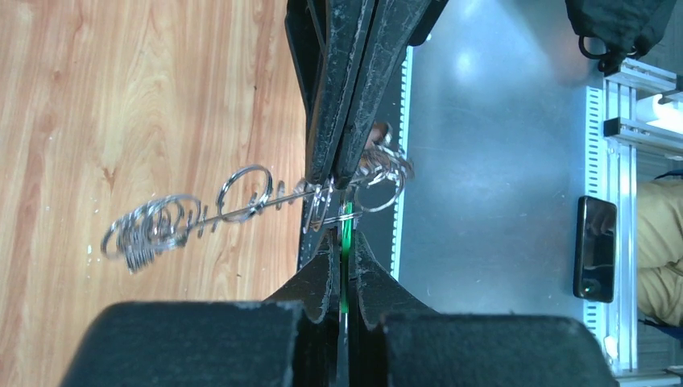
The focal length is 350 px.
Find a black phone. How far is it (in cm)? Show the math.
Pixel: (596, 225)
Edges: (593, 300), (597, 199)
Size in pixels = sqrt((597 - 593)^2 + (300 - 199)^2) = 101 px
True size: about 16.4 cm
Distance from the camera = focal length * true size / size in pixels = 350 * 16.4 / 101 = 56.8 cm
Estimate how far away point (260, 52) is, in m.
0.41
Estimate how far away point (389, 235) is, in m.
0.45
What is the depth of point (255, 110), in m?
0.41
